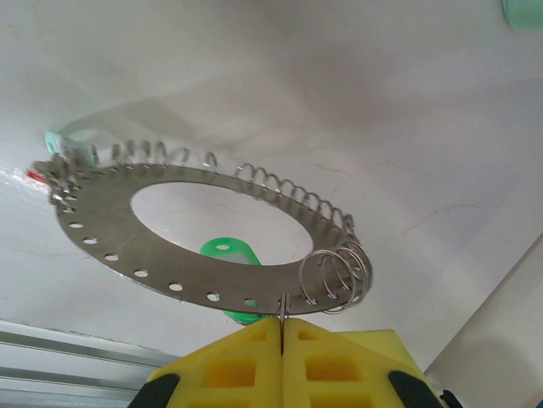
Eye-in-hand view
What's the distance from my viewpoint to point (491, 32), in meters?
Depth: 0.317 meters.
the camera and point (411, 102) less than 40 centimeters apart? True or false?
true
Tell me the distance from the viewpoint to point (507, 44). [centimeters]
The depth is 33.4 centimeters.
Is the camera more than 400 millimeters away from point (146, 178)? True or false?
false
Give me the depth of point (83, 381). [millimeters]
It's 283 millimeters away.
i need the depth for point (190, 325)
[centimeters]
31.0 centimeters.
